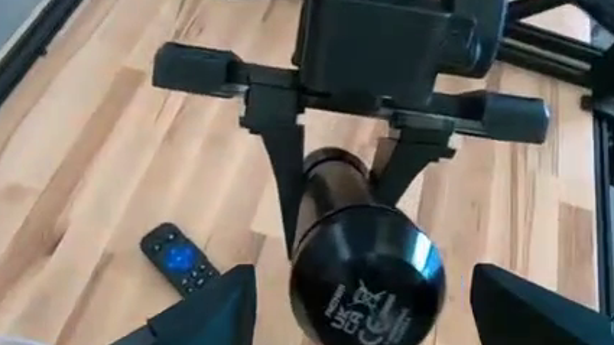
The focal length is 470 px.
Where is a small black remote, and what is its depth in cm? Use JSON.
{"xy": [178, 257], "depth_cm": 45.9}
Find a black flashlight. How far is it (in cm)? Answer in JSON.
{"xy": [359, 269], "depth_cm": 12.2}
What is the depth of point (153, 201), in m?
0.505
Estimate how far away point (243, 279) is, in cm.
9.6
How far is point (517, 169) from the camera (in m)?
0.610
